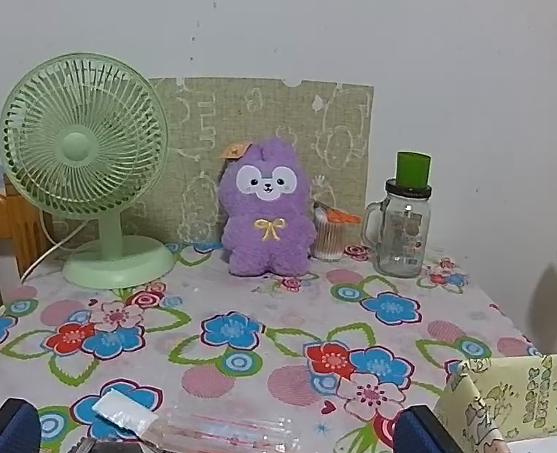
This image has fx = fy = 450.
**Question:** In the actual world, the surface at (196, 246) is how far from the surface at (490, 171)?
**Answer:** I get 578 millimeters.

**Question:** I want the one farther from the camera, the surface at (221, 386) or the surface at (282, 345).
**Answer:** Looks like the surface at (282, 345).

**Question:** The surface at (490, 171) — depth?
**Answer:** That's 808 millimeters.

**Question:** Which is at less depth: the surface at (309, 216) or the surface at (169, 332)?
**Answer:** The surface at (169, 332), I think.

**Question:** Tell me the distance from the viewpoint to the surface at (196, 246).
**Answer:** 766 millimeters, roughly.

